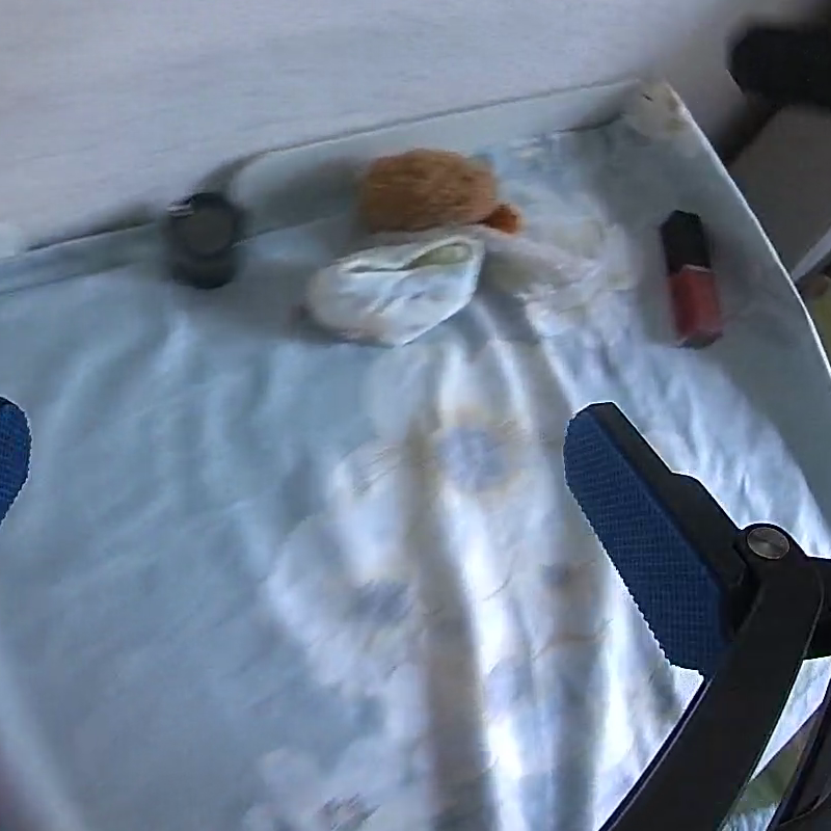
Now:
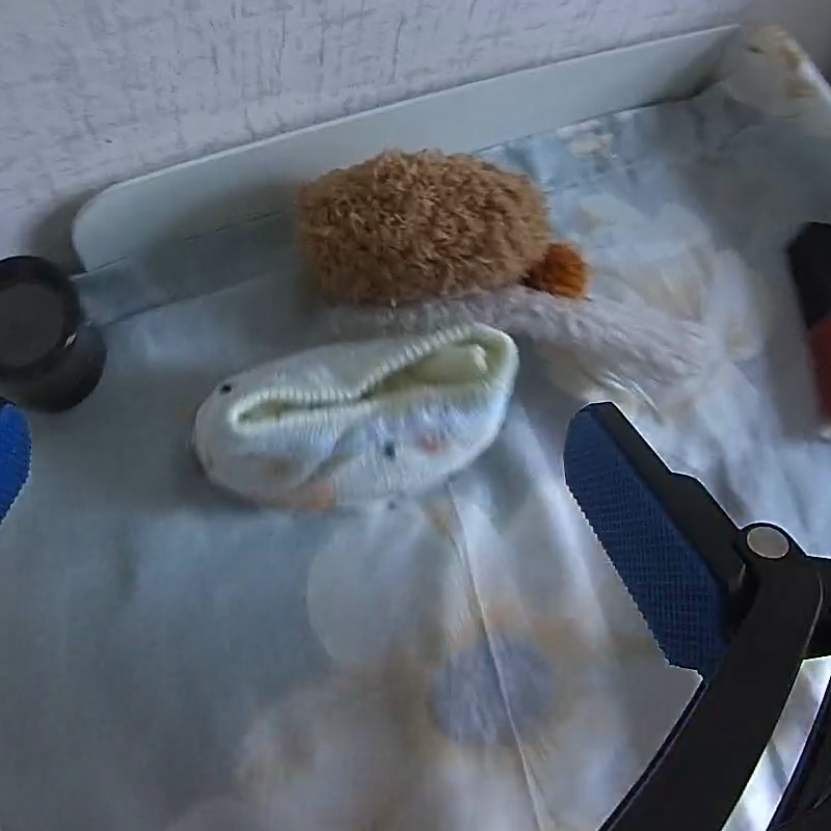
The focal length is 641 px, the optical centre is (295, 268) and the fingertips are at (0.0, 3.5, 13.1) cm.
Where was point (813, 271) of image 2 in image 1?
[676, 242]
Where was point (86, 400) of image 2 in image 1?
[232, 282]
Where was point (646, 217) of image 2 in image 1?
[563, 200]
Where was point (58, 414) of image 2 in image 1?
[215, 289]
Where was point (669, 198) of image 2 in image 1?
[580, 190]
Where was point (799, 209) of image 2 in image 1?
[670, 202]
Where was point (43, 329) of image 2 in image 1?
[220, 234]
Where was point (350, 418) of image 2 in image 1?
[397, 277]
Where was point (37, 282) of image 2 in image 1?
[218, 207]
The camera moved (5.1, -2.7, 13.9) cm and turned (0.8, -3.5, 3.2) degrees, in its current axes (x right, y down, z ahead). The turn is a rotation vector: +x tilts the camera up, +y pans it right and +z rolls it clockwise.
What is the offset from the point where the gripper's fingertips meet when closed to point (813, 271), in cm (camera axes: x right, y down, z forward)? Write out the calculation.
Match in image 1: (676, 242)
Lens distortion: too large to triangulate
Depth: about 19.1 cm
Right of the camera: about 20.4 cm
Down from the camera: about 0.1 cm
Offset = (right, down, depth) - fingertips = (20.4, 0.1, 19.1) - (0.0, 3.5, 13.1) = (20.4, -3.4, 6.0) cm
Between the fingers? no
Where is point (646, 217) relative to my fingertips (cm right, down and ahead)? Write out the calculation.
Match in image 1: (563, 200)
Lens distortion: too large to triangulate
Depth: about 21.8 cm
Right of the camera: about 13.4 cm
Down from the camera: about -2.0 cm
Offset = (right, down, depth) - fingertips = (13.4, -2.0, 21.8) - (0.0, 3.5, 13.1) = (13.4, -5.5, 8.7) cm
Between the fingers? no
